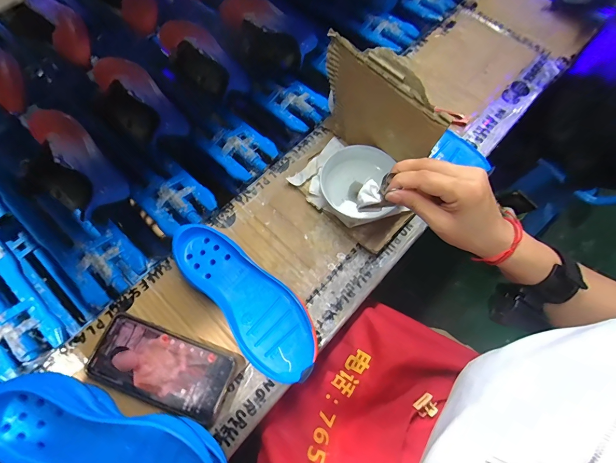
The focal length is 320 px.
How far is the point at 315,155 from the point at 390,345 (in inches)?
11.80

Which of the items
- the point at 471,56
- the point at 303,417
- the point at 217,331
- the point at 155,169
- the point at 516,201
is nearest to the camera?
the point at 217,331

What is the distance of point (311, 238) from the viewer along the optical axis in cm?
45.2

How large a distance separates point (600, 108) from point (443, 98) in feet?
0.993

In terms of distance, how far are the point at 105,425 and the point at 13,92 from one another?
59.6cm

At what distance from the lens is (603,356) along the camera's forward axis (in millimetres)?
225

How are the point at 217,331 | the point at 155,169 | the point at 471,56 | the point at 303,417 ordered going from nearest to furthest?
the point at 217,331, the point at 303,417, the point at 155,169, the point at 471,56

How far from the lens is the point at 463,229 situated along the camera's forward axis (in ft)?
0.979

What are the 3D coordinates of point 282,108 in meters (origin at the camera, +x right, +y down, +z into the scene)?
(-0.048, -0.228, 0.586)

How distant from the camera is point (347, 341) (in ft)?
1.488

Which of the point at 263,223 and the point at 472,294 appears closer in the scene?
the point at 263,223

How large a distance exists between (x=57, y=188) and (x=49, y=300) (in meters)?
0.296

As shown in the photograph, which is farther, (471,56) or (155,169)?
(471,56)

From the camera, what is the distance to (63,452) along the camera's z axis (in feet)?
0.988

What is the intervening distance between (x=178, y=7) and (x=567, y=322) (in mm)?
847

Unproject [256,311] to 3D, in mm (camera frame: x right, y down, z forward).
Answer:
(-64, 100, 396)

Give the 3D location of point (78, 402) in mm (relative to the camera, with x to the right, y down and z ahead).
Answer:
(-226, 169, 313)

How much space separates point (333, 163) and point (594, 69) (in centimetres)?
76.0

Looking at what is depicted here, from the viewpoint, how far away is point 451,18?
62.4cm

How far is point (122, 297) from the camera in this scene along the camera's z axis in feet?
1.363

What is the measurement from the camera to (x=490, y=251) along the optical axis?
0.309 metres

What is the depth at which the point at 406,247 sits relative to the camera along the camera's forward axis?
17.86 inches

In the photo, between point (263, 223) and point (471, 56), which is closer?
point (263, 223)
